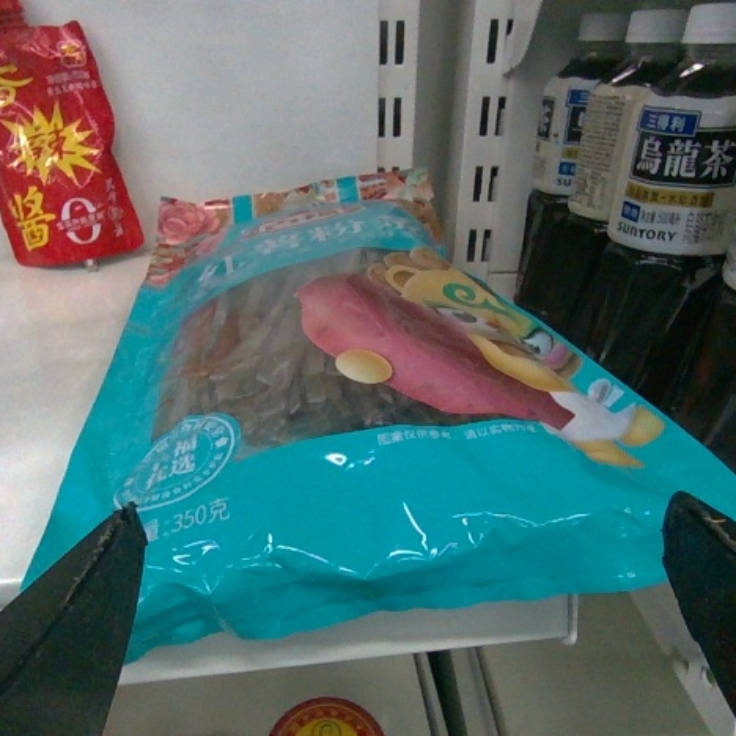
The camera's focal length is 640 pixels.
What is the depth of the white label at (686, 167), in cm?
28.9
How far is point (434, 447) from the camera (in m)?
0.192
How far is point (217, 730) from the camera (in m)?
0.494
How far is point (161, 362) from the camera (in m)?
0.279
